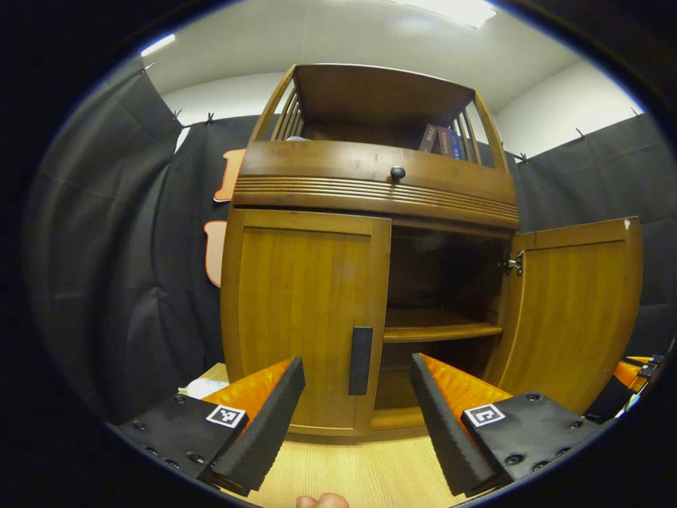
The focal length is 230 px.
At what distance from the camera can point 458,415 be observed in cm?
6.0

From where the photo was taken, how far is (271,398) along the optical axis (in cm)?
8.3

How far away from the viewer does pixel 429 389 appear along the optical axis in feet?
0.28

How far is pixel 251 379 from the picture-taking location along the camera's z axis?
0.10 meters

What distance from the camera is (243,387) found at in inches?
3.52

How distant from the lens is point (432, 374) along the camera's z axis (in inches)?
4.00
